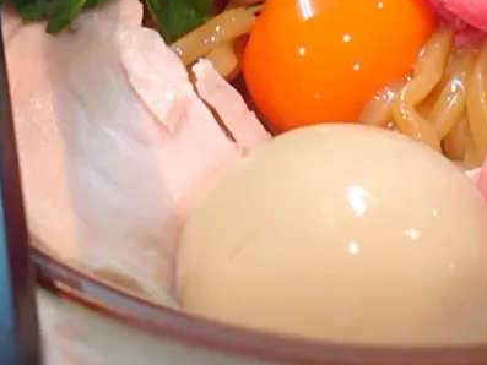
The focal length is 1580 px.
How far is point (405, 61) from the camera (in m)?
0.294
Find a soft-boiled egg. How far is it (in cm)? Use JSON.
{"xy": [346, 244], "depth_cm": 23.5}
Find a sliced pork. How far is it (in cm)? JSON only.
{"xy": [109, 143], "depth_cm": 27.3}
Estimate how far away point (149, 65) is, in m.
0.279
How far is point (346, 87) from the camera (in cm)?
28.8
